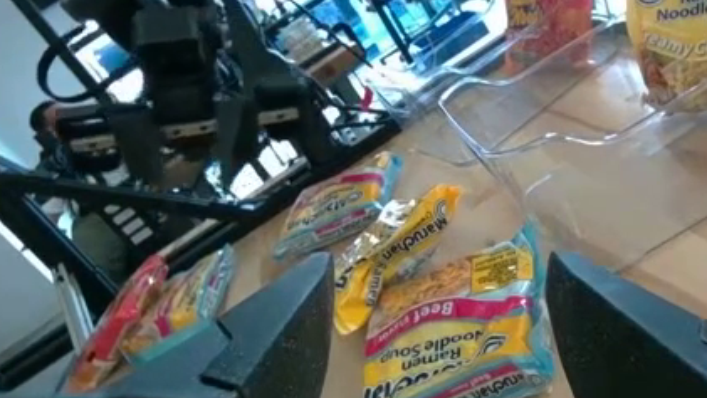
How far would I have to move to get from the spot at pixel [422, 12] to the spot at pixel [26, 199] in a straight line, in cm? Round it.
302 cm
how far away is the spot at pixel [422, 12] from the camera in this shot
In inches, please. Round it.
132 in
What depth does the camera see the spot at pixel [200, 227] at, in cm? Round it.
76 cm
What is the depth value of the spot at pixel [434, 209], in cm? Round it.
39 cm
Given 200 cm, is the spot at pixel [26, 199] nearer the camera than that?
yes
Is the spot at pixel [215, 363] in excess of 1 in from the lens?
yes
